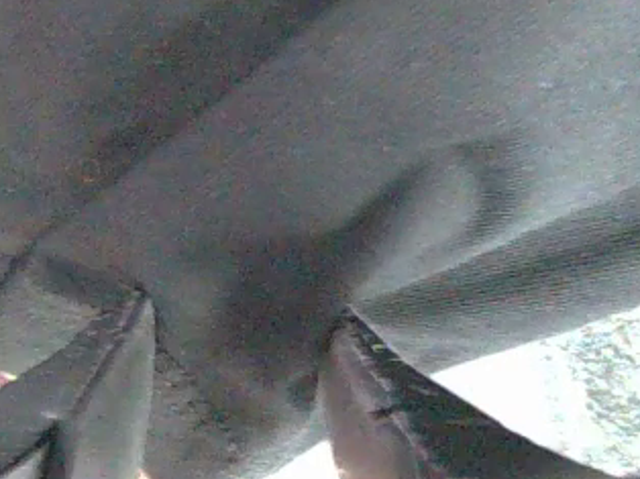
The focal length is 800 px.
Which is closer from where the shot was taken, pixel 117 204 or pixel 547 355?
pixel 117 204

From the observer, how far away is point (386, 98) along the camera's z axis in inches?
4.18

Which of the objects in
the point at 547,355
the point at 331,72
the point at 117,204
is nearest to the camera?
the point at 331,72

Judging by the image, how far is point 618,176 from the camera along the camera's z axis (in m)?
0.116

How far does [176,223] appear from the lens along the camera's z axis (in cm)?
12.5

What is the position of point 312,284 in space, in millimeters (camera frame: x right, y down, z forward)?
(-1, 7, 130)

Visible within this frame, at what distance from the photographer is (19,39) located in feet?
0.360

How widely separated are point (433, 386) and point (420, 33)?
0.044 metres

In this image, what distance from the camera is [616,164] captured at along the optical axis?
0.114m

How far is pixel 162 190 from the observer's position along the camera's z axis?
0.122 meters

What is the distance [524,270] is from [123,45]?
0.071 metres

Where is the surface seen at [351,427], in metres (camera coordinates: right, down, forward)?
(0.004, 0.025, 0.109)

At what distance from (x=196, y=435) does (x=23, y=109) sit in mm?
71

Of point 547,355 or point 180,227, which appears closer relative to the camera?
point 180,227

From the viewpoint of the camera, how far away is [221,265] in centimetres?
13.0

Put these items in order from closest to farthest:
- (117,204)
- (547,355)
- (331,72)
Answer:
(331,72) → (117,204) → (547,355)

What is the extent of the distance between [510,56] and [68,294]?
8.7 centimetres

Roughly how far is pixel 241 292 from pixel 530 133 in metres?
0.054

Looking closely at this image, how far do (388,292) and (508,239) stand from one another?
21 mm

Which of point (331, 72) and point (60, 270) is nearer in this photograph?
point (331, 72)

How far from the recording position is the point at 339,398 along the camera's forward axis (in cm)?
12.4

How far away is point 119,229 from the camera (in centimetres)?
12.9

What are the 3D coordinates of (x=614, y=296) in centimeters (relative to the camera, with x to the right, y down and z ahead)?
(4.6, 0.9, 13.0)
